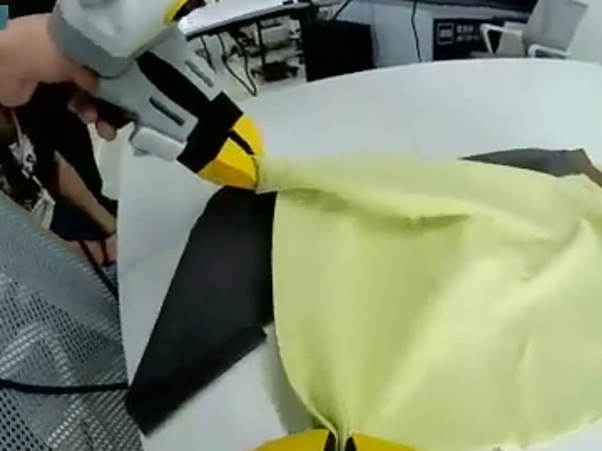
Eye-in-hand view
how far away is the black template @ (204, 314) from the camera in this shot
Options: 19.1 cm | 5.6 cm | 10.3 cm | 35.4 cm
19.1 cm
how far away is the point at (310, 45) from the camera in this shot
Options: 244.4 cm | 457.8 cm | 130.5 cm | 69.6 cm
69.6 cm
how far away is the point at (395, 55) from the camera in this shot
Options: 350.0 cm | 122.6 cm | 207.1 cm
207.1 cm
